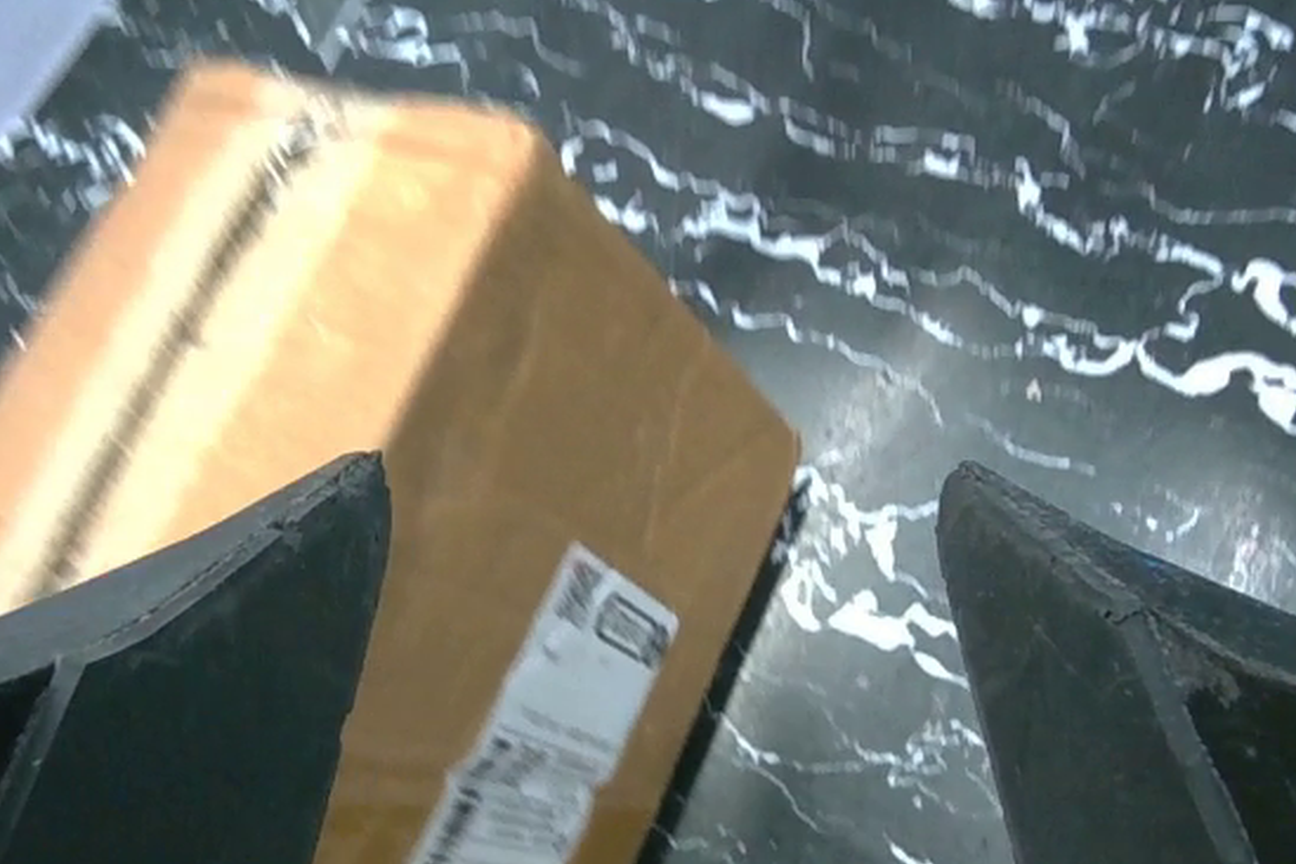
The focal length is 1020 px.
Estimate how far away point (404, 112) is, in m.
0.228
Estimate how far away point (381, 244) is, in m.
0.216
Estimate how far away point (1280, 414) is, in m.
0.387
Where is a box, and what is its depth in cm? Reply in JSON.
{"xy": [357, 282], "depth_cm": 21.5}
